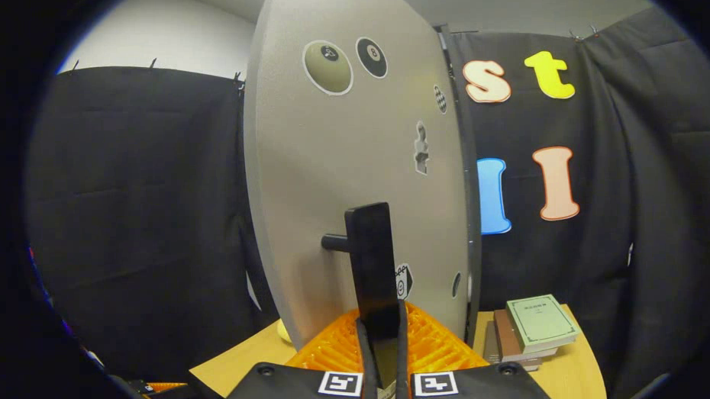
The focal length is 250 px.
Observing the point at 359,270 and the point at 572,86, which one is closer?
the point at 359,270

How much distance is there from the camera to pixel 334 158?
0.134 m

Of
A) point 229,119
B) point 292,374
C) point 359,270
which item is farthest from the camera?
point 229,119

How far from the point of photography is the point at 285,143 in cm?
11.3

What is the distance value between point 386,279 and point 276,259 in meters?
0.056

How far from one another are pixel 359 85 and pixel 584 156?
96.7cm

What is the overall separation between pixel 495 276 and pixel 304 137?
2.978 ft

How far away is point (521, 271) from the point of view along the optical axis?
2.332 feet

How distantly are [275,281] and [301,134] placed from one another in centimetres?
8.4

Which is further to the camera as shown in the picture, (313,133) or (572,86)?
(572,86)

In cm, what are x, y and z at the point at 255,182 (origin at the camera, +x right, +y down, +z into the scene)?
(-4.5, -0.9, 10.4)

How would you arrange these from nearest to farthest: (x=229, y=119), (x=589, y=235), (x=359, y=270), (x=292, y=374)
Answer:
(x=292, y=374), (x=359, y=270), (x=589, y=235), (x=229, y=119)

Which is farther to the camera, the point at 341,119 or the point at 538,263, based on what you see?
the point at 538,263

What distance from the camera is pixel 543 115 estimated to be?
67.3cm

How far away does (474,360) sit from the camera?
69 mm

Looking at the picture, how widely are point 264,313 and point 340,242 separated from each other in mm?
1034

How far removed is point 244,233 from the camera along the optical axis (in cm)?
89.4

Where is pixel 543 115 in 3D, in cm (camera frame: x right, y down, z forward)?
(70.3, -37.6, 67.4)

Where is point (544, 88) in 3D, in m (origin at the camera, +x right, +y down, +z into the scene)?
(0.740, -0.521, 0.661)

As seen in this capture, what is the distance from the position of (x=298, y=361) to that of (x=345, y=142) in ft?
0.428

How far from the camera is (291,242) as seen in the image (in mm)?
113

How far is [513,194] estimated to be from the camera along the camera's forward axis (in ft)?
2.399

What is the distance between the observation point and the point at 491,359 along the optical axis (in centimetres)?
40.1
